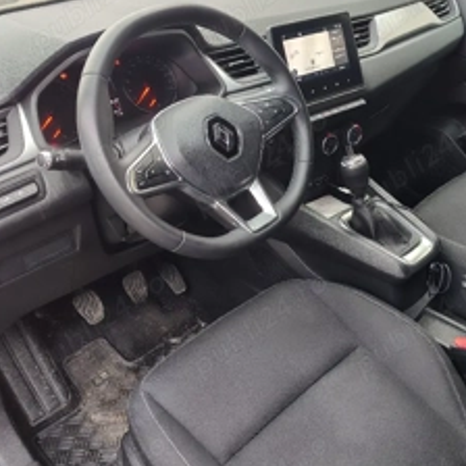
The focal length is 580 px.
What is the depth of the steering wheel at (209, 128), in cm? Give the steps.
Edge pixels: (194, 5), (194, 259)
True size ~ 36.5 cm
Size in the image = 259 - 5 = 254 px
Distance = focal length * true size / size in the image = 580 * 36.5 / 254 = 83.3 cm
